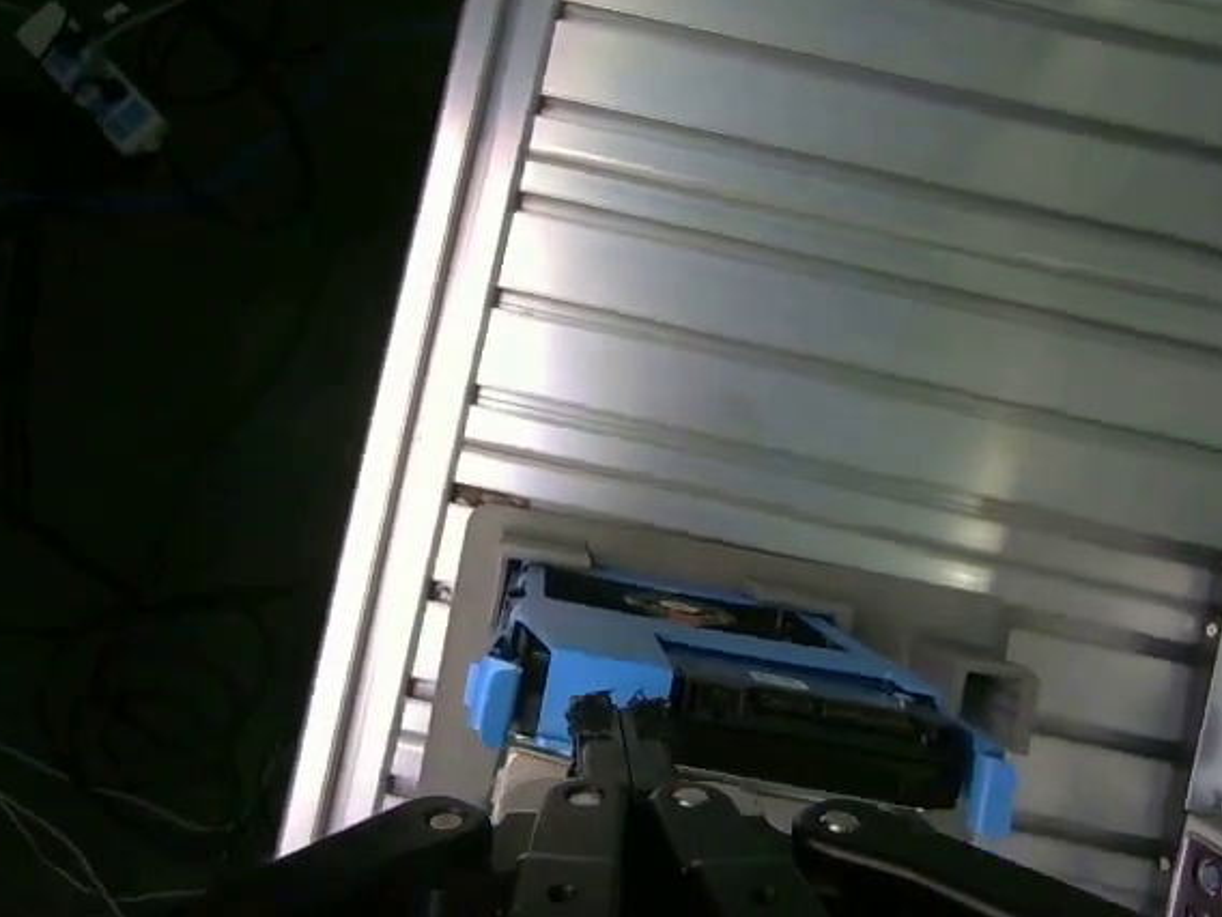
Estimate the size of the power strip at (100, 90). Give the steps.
Real size ≈ 24.2 cm
Edge pixels: (35, 16), (153, 150)
Size in pixels = √((153 − 35)² + (150 − 16)²) = 179 px
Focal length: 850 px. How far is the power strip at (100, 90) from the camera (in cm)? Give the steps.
Depth = focal length × real size ÷ size in pixels = 850 × 24.2 ÷ 179 = 114.9 cm
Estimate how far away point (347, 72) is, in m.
1.16
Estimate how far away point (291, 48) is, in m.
1.16
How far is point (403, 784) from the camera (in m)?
0.34
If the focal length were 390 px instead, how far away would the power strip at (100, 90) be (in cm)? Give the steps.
Depth = focal length × real size ÷ size in pixels = 390 × 24.2 ÷ 179 = 52.7 cm
